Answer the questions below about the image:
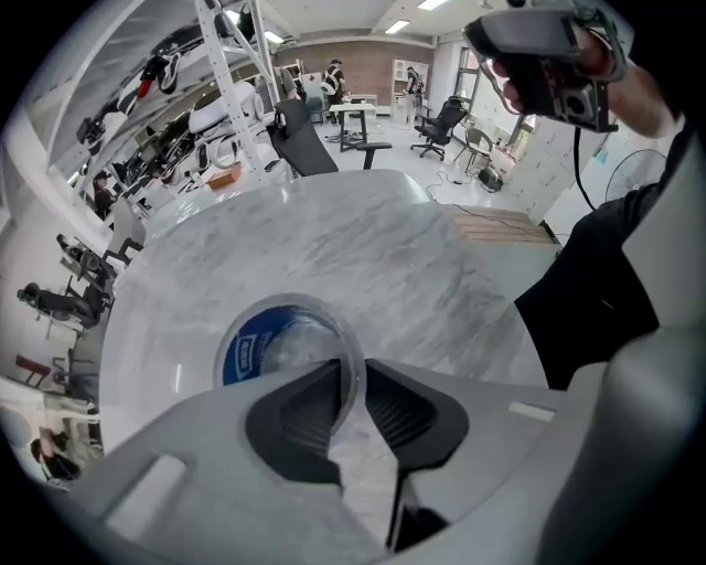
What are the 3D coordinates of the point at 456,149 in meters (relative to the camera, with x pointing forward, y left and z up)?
(2.605, -2.150, 2.702)

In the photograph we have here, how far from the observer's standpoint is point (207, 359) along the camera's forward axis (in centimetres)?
13.2

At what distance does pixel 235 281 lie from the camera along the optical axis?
0.173 m

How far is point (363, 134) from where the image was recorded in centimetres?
234.4

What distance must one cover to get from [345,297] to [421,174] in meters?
2.713

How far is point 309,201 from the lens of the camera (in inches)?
9.08

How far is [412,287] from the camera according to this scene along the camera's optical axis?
0.520ft

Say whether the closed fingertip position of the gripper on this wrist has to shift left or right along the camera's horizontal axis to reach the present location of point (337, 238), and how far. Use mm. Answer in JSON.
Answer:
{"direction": "left", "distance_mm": 26}

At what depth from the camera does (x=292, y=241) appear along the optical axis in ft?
0.640

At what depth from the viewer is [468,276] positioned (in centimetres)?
16.1

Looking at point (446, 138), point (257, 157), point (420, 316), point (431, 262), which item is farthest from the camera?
point (446, 138)

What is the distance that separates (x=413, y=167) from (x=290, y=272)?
113.13 inches

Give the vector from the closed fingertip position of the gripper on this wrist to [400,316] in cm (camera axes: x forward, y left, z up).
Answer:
(3.6, -3.6, 2.0)

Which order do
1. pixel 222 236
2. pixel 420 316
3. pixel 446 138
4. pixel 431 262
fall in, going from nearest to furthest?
pixel 420 316 → pixel 431 262 → pixel 222 236 → pixel 446 138

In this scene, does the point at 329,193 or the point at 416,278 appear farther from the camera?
the point at 329,193

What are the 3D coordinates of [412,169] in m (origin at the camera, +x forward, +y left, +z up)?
(2.191, -0.905, 1.678)

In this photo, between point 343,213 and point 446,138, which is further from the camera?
point 446,138

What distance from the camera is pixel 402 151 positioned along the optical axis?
8.208 ft

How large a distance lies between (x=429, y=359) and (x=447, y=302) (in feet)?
0.187

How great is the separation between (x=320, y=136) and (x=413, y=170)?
250.4 centimetres

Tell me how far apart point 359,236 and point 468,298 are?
0.137 meters

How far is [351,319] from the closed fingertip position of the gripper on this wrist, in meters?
0.042

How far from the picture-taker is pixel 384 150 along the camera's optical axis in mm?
2527

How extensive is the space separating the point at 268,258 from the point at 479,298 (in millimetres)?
238

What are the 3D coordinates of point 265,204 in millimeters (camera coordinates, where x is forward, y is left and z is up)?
(237, 139, 120)

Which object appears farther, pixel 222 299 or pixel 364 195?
pixel 364 195
